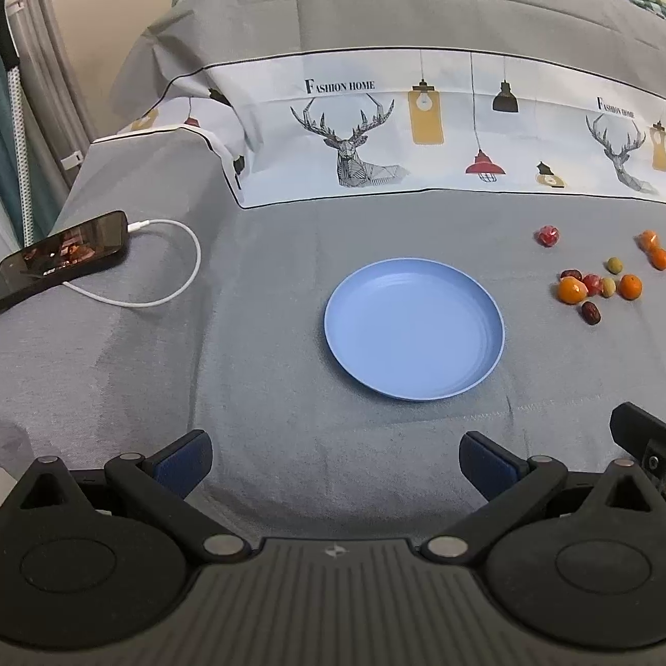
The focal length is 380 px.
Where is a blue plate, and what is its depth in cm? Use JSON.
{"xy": [413, 329], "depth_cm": 42.5}
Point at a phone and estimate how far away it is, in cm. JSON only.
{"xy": [91, 246], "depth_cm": 29.7}
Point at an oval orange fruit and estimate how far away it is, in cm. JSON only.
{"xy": [629, 287], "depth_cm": 42.8}
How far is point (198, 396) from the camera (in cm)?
38.6
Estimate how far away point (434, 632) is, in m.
0.04
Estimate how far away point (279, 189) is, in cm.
62.0
